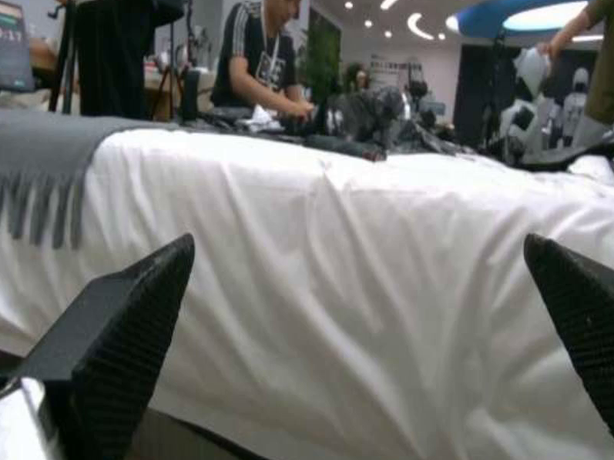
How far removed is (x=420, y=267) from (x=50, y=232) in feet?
1.93

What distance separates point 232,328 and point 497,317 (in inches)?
11.94

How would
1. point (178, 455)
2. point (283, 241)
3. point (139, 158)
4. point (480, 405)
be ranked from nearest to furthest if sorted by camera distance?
point (480, 405)
point (283, 241)
point (139, 158)
point (178, 455)

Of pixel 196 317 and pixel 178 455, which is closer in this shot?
pixel 196 317

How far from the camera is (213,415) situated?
0.53 meters

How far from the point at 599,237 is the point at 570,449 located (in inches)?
5.59

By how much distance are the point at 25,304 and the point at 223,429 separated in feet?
1.38

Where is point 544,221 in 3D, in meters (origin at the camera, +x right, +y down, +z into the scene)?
(0.223, -0.006, 0.340)

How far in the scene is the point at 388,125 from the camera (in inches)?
45.23

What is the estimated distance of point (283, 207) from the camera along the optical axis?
440 millimetres

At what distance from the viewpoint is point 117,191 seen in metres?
0.56

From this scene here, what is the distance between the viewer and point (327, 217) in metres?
0.42

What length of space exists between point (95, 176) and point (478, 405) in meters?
0.57

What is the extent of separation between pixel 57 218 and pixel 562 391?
0.69m

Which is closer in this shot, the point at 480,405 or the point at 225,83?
the point at 480,405

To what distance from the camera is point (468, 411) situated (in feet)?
1.14

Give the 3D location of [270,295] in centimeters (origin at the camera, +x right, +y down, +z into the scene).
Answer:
(-4.0, 5.8, 44.1)

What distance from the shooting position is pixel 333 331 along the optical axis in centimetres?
41.2

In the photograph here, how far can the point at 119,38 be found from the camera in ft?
3.97

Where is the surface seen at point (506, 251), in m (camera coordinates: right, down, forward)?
(0.187, 0.015, 0.340)

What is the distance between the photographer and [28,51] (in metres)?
1.98

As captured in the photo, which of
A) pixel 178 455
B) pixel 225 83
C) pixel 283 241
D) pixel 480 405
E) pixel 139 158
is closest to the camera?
pixel 480 405
